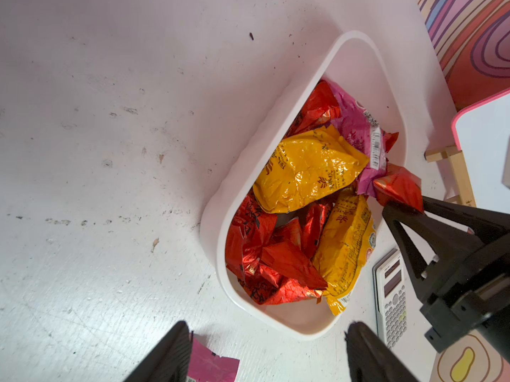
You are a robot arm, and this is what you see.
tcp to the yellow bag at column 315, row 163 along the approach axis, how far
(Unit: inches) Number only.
4.9

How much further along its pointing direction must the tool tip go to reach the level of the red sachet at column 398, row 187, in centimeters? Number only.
13.3

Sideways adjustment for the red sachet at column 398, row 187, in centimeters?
right 11.7

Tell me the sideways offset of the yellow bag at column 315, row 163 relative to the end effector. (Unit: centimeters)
right 3.9

